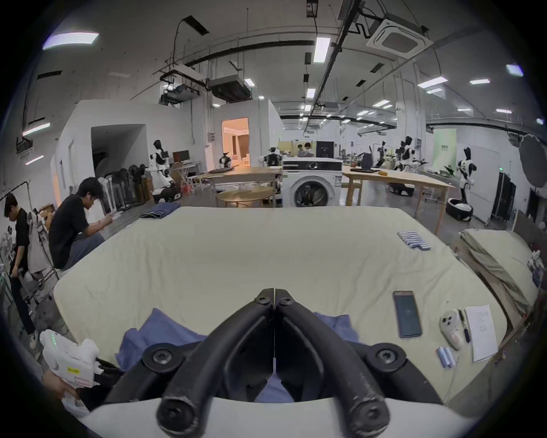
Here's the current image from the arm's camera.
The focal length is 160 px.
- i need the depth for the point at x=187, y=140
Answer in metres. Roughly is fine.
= 5.2
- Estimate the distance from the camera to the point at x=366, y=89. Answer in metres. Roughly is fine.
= 5.2
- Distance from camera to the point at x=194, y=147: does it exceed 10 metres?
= No.
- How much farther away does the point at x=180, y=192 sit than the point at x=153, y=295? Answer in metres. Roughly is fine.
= 3.2
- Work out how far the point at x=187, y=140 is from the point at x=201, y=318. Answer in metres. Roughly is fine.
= 6.6
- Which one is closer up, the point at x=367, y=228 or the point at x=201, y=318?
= point at x=201, y=318
